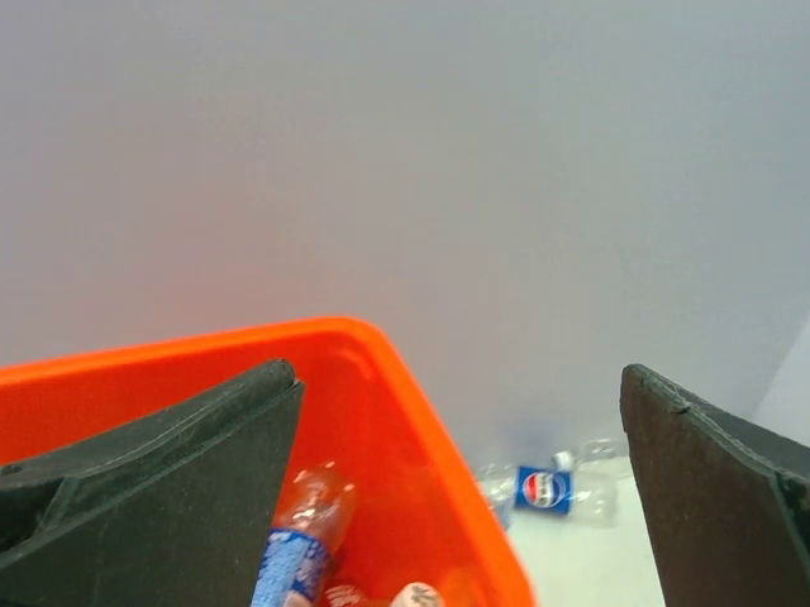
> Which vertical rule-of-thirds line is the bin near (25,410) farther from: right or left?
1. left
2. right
2. right
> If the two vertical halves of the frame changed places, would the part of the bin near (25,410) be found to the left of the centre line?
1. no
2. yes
1. no
